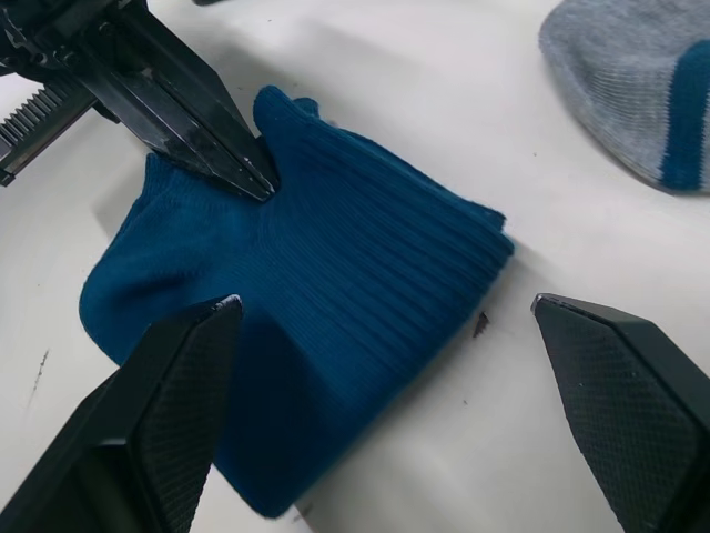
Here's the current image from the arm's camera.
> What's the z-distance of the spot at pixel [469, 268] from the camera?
10.2 cm
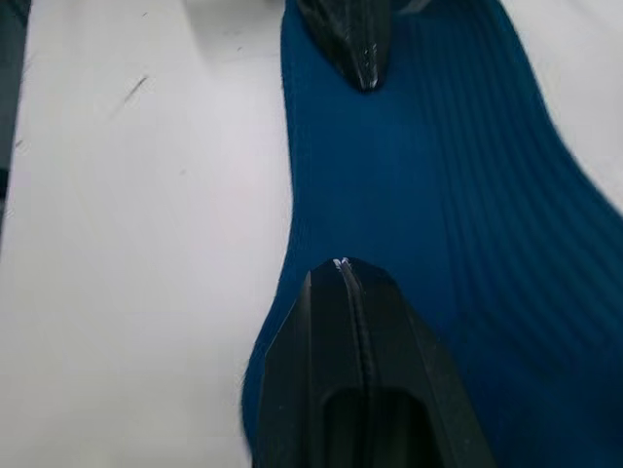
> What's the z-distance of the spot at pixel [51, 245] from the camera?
11.4 cm
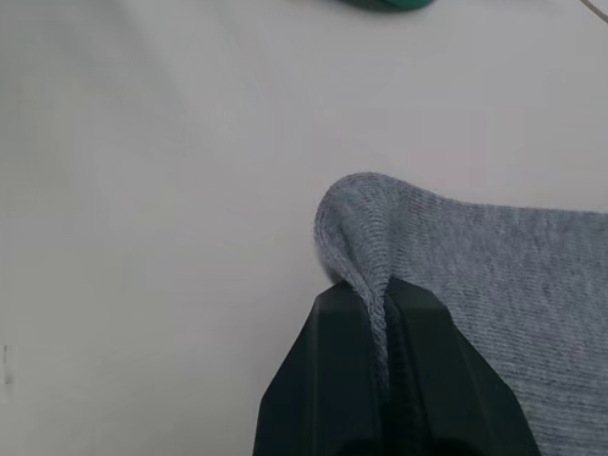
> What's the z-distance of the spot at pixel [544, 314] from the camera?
9.2 cm
